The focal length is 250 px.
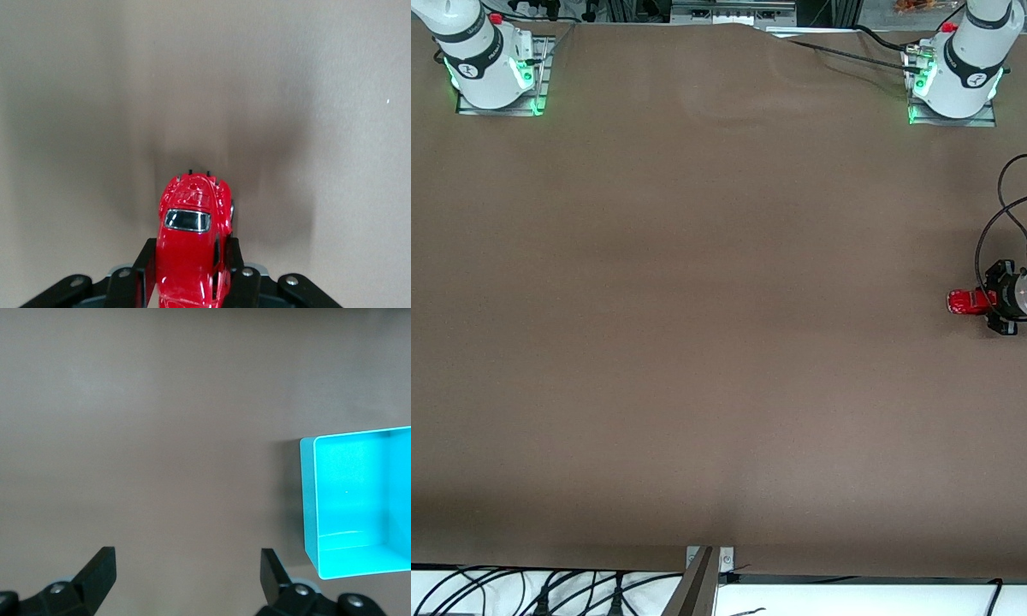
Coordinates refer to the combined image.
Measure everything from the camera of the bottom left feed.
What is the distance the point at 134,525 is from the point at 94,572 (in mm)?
536

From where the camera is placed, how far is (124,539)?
2.089ft

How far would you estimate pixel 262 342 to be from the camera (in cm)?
56.7

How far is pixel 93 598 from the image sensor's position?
12.1cm

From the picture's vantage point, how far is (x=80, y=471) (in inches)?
23.96

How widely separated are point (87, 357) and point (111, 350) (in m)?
0.058

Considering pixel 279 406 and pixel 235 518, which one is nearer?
pixel 279 406

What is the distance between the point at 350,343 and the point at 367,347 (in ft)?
0.132

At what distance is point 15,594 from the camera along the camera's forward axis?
104 mm

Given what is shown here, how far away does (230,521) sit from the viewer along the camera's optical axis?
63.2 cm

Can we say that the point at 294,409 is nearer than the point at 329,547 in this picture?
Yes

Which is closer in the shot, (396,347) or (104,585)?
(104,585)

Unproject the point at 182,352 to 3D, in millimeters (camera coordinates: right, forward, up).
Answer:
(-56, 569, 254)

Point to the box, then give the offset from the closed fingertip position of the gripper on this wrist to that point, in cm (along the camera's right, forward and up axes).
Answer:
(309, 500), offset (24.9, 41.5, -2.9)

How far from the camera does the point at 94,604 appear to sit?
121 mm

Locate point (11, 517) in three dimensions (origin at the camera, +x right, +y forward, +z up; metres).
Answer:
(-0.497, 0.625, -0.138)

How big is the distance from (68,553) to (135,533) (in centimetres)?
18.6

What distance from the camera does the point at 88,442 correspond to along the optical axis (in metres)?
0.598
